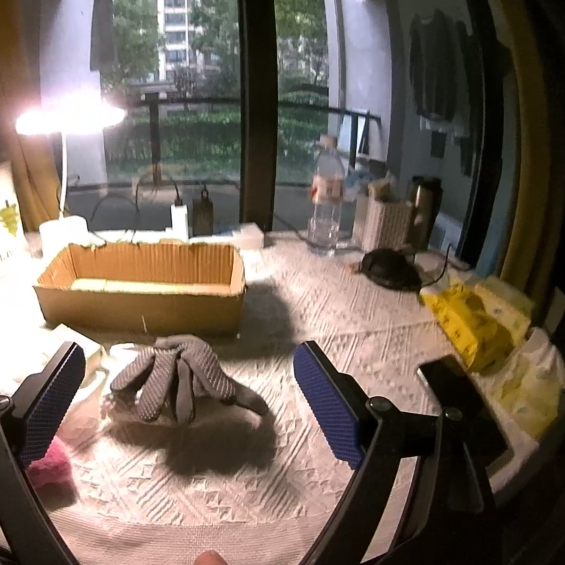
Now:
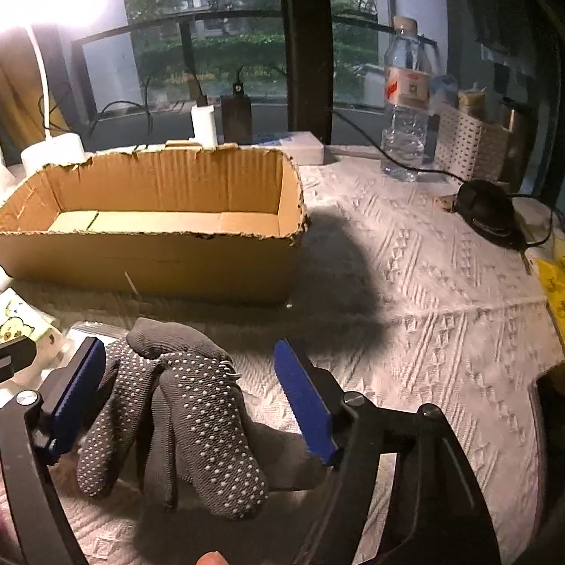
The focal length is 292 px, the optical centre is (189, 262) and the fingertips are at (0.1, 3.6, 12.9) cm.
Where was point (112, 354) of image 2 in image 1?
[149, 353]
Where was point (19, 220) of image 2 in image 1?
[53, 280]
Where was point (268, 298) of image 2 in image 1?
[225, 331]
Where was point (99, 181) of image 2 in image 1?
[110, 259]
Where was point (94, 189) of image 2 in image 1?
[105, 264]
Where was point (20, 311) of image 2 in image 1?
[75, 338]
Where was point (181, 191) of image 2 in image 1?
[168, 269]
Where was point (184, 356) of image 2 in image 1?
[192, 345]
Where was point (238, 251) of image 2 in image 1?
[210, 302]
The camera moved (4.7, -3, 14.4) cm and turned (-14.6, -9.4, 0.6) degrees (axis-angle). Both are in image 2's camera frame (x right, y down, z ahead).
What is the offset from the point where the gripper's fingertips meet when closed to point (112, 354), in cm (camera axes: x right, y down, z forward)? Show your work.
In image 1: (149, 353)
Lens distortion: small
With the camera's turn undone = (149, 353) rotated by (14.6, 9.4, -0.6) degrees = (199, 275)
Shift in x = 199 - 112 = 87 px
Pixels from centre = 199 - 189 = 10 px
Depth = (focal length * move right - pixels from centre * move ahead) / shift = (292 * 4.7 - 10 * 14.4) / 87 = (1372.4 - 144) / 87 = 1228.4 / 87 = 14.1 cm
Right of the camera: about -3.9 cm
Down from the camera: about 4.7 cm
Offset = (right, down, depth) - fingertips = (-3.9, 4.7, 14.1) - (0.1, 3.6, 12.9) = (-4.0, 1.1, 1.2) cm
Between the fingers? maybe
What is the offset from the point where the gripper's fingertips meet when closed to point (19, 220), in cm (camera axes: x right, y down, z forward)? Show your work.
In image 1: (53, 280)
Lens distortion: too large to triangulate
Estimated depth: about 26.3 cm
Right of the camera: about -17.6 cm
Down from the camera: about -4.3 cm
Offset = (right, down, depth) - fingertips = (-17.6, -4.3, 26.3) - (0.1, 3.6, 12.9) = (-17.7, -7.9, 13.4) cm
Between the fingers? no
